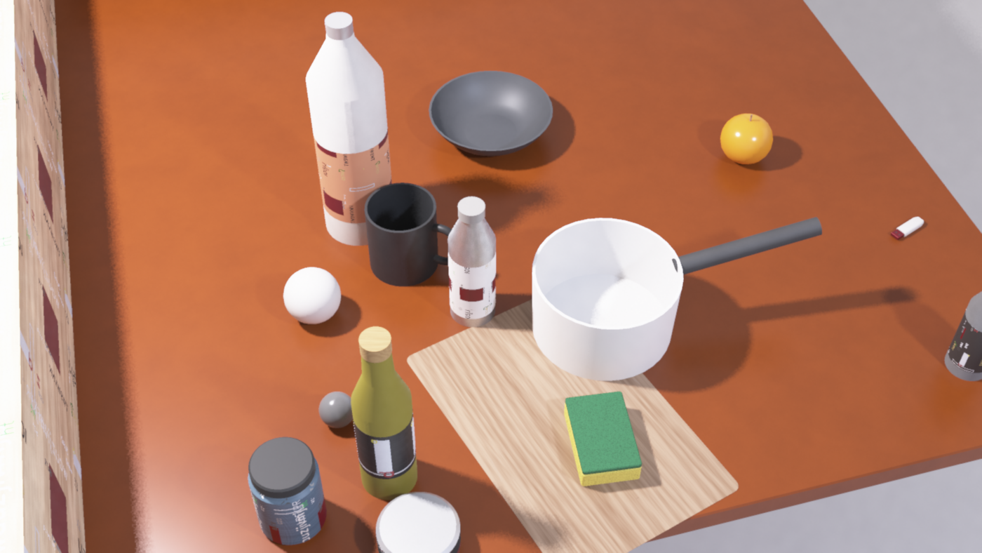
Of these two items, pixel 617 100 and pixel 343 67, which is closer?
pixel 343 67

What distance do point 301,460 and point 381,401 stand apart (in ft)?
0.339

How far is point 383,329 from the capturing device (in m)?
1.134

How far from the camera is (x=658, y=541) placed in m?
2.234

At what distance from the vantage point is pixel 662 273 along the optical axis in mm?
1428

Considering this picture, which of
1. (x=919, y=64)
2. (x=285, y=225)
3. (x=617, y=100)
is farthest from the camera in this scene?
(x=919, y=64)

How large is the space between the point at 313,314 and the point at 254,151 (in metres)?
0.346

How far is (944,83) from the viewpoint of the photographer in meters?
3.138

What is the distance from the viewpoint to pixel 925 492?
2.307m

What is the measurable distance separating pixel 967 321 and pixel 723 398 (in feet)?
0.918

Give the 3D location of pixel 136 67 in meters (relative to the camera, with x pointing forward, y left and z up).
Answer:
(1.769, 0.518, 0.306)

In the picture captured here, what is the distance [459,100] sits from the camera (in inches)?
66.51

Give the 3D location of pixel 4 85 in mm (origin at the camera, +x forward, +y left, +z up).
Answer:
(1374, 552, 216)

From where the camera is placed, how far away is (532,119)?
1.671 m

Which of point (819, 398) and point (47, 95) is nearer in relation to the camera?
point (819, 398)

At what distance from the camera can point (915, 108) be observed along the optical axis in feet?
10.071

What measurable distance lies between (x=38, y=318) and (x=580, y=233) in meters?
0.608
